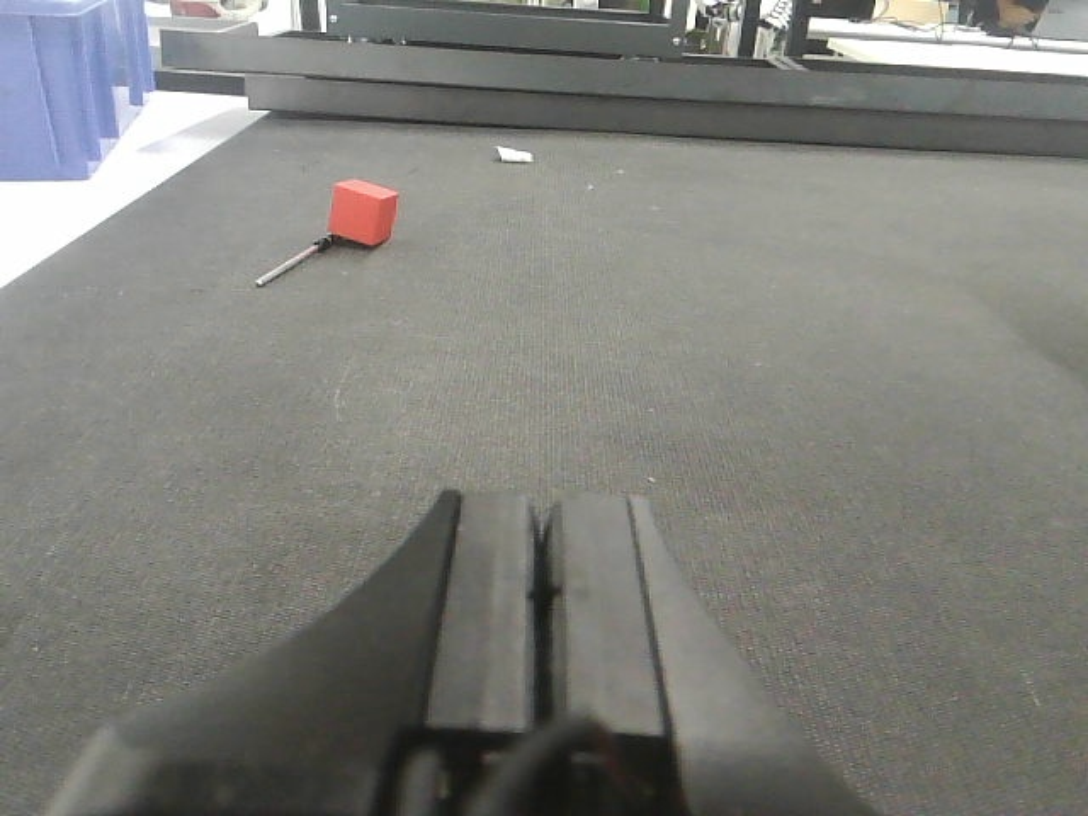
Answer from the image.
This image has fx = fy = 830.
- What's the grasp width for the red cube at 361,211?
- Approx. 4.5 cm.
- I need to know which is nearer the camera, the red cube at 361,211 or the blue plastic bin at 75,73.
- The red cube.
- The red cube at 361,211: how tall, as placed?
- Approx. 4.2 cm.
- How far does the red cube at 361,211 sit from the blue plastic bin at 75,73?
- Approx. 36.1 cm.
